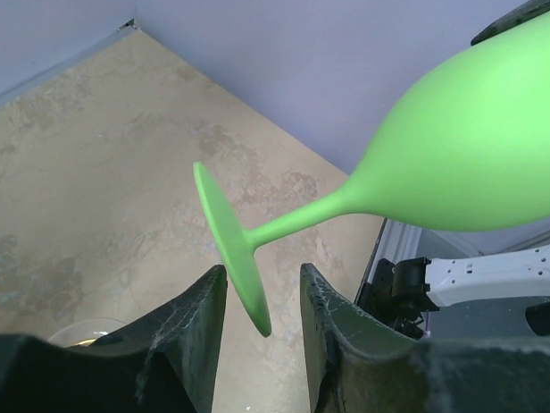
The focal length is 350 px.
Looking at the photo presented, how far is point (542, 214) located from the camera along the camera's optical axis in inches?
5.12

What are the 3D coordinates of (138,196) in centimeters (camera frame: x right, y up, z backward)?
(-23.4, 1.7, -60.0)

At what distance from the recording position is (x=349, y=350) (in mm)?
60

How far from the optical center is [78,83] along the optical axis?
2.174ft

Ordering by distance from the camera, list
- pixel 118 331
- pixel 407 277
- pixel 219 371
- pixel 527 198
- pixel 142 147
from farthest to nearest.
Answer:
1. pixel 142 147
2. pixel 407 277
3. pixel 219 371
4. pixel 527 198
5. pixel 118 331

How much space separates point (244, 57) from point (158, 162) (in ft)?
1.01

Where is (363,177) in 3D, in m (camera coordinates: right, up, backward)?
(0.036, 0.012, -0.142)

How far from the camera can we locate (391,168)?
0.14 meters

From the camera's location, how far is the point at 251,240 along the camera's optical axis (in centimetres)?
14.2

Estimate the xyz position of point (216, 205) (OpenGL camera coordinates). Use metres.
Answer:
(-0.021, 0.000, -0.128)

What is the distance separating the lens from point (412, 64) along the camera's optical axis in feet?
2.04

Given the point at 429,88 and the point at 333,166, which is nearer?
the point at 429,88

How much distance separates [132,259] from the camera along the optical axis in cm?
54.5

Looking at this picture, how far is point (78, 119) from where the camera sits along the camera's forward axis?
62.7 cm

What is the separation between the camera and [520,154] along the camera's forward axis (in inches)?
4.65

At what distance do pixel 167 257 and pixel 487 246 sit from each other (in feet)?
2.44

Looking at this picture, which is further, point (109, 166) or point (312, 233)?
point (312, 233)

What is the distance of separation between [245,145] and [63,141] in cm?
33.4

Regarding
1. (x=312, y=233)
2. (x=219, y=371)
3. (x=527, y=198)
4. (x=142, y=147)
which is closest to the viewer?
(x=527, y=198)

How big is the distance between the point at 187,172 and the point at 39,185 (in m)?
0.23

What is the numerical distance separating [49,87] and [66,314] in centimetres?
41.7

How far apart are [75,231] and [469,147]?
0.56 metres

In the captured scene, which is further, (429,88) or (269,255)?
(269,255)
